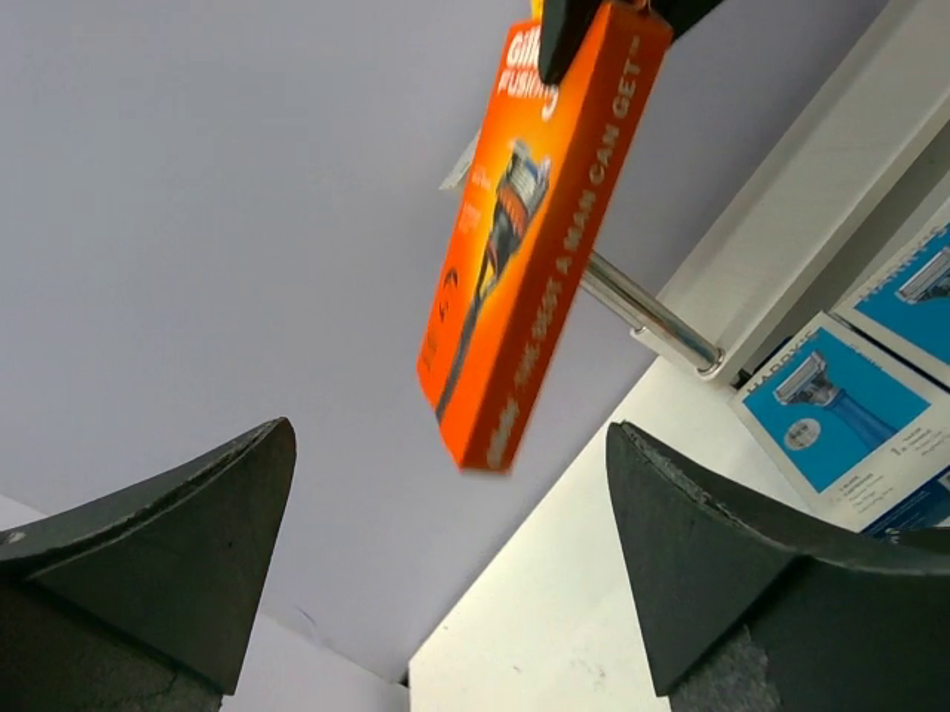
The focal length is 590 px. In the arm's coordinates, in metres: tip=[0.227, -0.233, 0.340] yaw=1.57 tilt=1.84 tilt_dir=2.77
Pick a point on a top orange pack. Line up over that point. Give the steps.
Top orange pack: pixel (552, 144)
Going straight down, the gripper lands: below the image
Gap right in the image ≈ 0.069 m
Gap up in the image ≈ 0.088 m
Image right, in the arm's axes = (cos(yaw), sin(yaw)) = (cos(1.57), sin(1.57)) = (0.001, 1.000)
Image up, in the arm's axes = (-sin(yaw), cos(yaw)) = (-1.000, 0.001)
Move = gap right × image right + gap up × image up = 0.069 × (0.001, 1.000) + 0.088 × (-1.000, 0.001) = (-0.088, 0.069) m
Target = tip + move = (0.227, -0.233) + (-0.088, 0.069) = (0.139, -0.164) m
Distance to move = √((-0.088)² + 0.069²) = 0.112 m
Lined up before moving (within 0.02 m)? 0.112 ≥ 0.02, so no
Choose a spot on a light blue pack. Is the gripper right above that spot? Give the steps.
Light blue pack: pixel (849, 422)
Going straight down, the gripper lands: below the image
Gap right in the image ≈ 0.060 m
Gap up in the image ≈ 0.231 m
Image right, in the arm's axes = (cos(yaw), sin(yaw)) = (cos(1.57), sin(1.57)) = (0.001, 1.000)
Image up, in the arm's axes = (-sin(yaw), cos(yaw)) = (-1.000, 0.001)
Move = gap right × image right + gap up × image up = 0.060 × (0.001, 1.000) + 0.231 × (-1.000, 0.001) = (-0.231, 0.060) m
Target = tip + move = (0.227, -0.233) + (-0.231, 0.060) = (-0.004, -0.173) m
Distance to move = √((-0.231)² + 0.060²) = 0.239 m
Lined up (within 0.02 m)? 0.239 ≥ 0.02, so no
